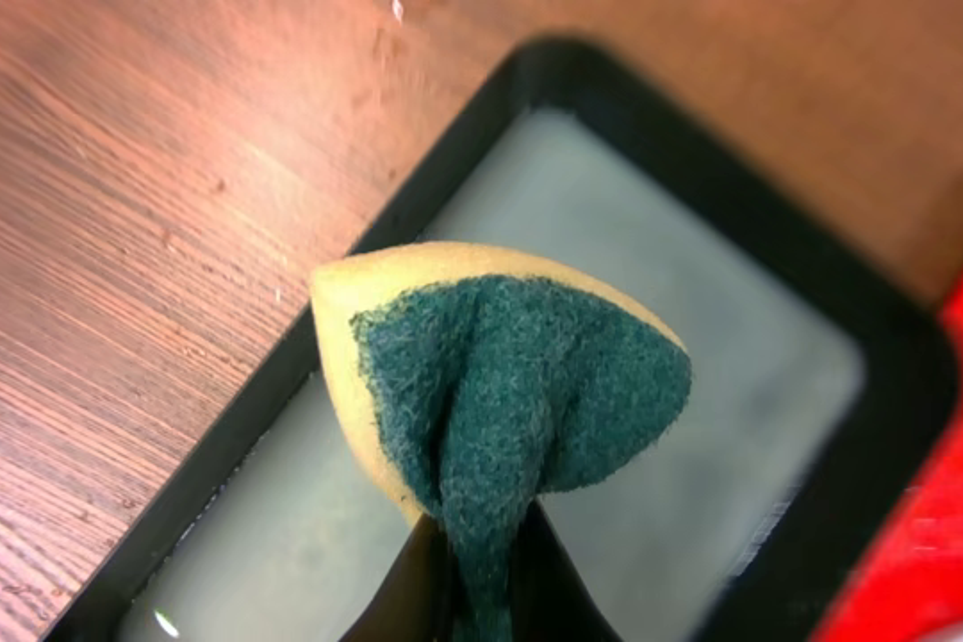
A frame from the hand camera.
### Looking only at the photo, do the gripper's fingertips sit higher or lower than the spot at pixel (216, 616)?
higher

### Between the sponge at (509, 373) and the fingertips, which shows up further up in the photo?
the sponge at (509, 373)

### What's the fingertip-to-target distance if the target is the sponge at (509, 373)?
0.03 metres

